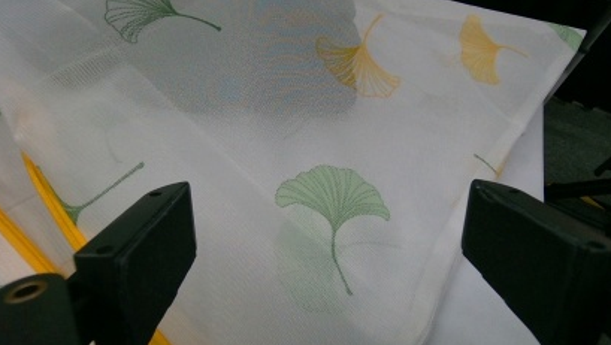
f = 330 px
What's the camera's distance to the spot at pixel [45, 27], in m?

0.240 meters.

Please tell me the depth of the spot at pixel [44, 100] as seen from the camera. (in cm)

19.2 centimeters.

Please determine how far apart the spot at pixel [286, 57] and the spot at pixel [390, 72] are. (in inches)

3.8 inches.

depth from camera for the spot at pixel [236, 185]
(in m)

0.175 meters.

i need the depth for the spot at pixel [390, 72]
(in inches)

11.8 inches.

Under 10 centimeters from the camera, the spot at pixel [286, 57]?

No.

